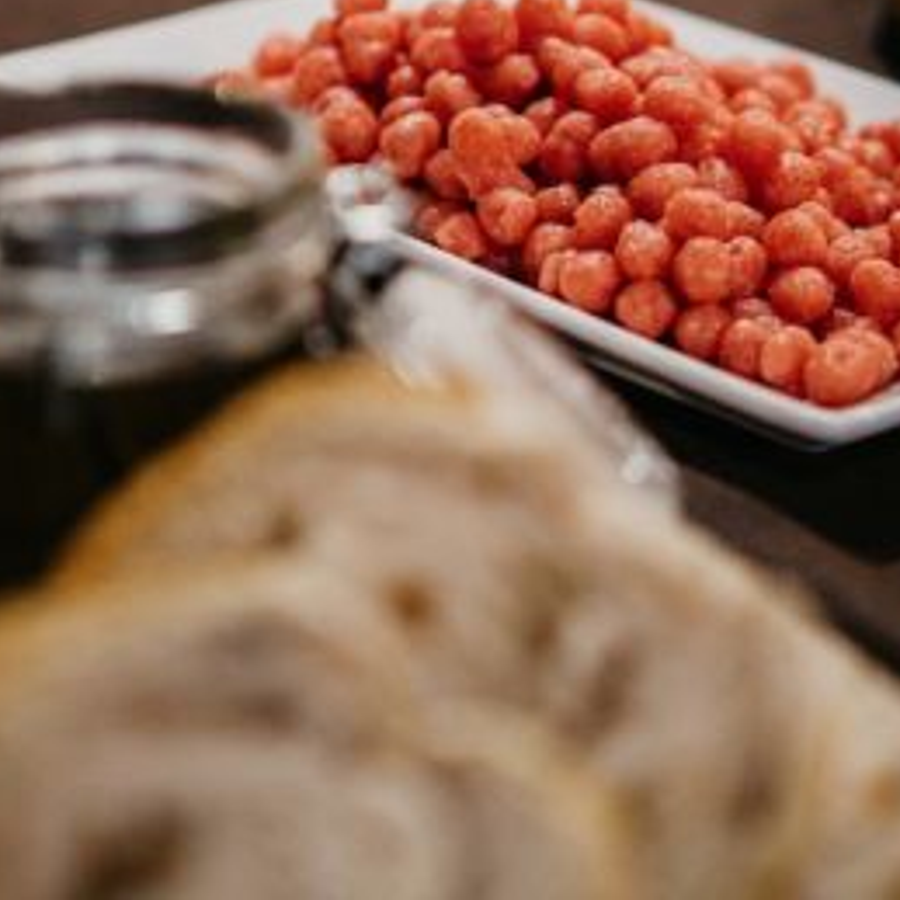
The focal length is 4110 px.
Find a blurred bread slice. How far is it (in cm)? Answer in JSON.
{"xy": [366, 509], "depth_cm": 52.6}
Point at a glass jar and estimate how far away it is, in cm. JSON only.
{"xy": [53, 314], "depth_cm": 56.6}
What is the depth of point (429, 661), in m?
0.52
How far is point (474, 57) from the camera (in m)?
0.79
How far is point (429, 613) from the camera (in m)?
0.52
